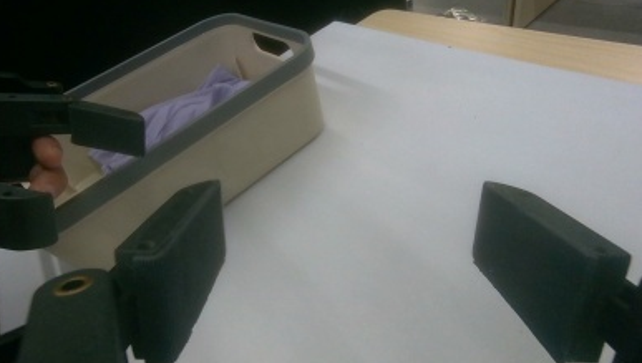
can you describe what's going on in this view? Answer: a beige bin with a grey rim sits on a white surface with some crumpled purple fabric inside. dark gripper jaws stick in from the bottom corners, and there's another dark gripper-like part on the left with someone's fingers showing near it. most of the white surface is empty, with a strip of light wood behind it.
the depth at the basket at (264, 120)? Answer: 11.7 in
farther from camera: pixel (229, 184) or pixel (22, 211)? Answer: pixel (229, 184)
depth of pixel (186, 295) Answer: 2.3 in
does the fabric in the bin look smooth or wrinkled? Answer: wrinkled and bunched up
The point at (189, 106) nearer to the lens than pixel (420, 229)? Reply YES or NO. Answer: NO
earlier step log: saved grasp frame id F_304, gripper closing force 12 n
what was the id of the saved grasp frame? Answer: the saved grasp frame id was F_304.
